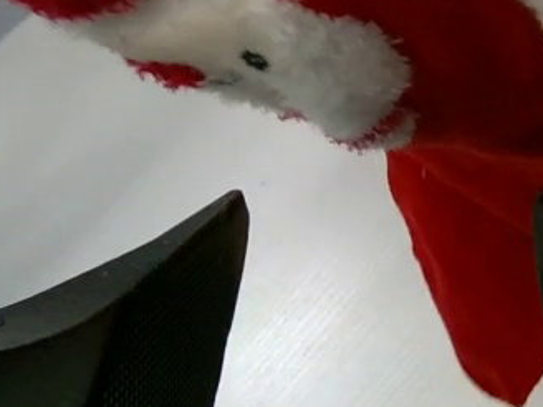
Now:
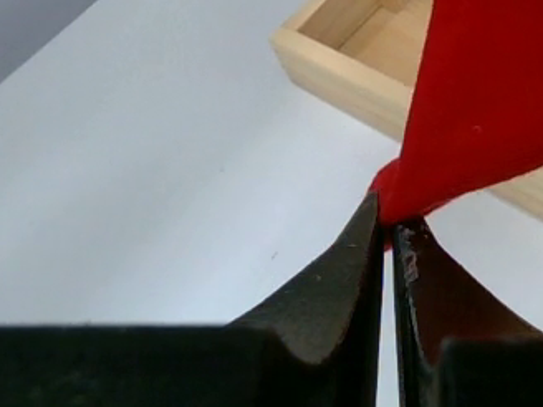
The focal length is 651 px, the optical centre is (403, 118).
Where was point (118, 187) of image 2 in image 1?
[143, 106]
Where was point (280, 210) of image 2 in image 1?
[275, 143]
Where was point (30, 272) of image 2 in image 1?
[67, 172]
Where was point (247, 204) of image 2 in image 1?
[248, 133]
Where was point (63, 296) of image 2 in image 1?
[92, 197]
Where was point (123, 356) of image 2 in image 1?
on the gripper
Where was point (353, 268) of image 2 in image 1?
on the gripper
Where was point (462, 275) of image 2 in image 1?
on the gripper
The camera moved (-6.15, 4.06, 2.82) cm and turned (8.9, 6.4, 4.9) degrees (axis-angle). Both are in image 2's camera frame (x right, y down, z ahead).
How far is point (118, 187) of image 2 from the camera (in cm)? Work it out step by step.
Match in image 1: (143, 106)
Lens distortion: small
Corrected for the turn = (143, 106) rotated by (-8.9, -6.4, -4.9) degrees = (55, 237)
Disparity in x = 55 - 118 = -63 px
Pixels from centre = 55 - 403 = -348 px
Depth = (focal length * move right - pixels from centre * move ahead) / disparity = (651 * (-6.15) - (-348) * 2.82) / (-63) = (-4003.65 - (-981.36)) / (-63) = -3022.29 / (-63) = 48.0 cm
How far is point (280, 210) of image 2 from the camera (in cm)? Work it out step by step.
Match in image 1: (275, 143)
Lens distortion: small
Corrected for the turn = (275, 143) rotated by (-8.9, -6.4, -4.9) degrees = (201, 263)
Disparity in x = 201 - 280 = -79 px
Pixels from centre = 201 - 403 = -202 px
Depth = (focal length * move right - pixels from centre * move ahead) / disparity = (651 * (-6.15) - (-202) * 2.82) / (-79) = (-4003.65 - (-569.64)) / (-79) = -3434.01 / (-79) = 43.5 cm
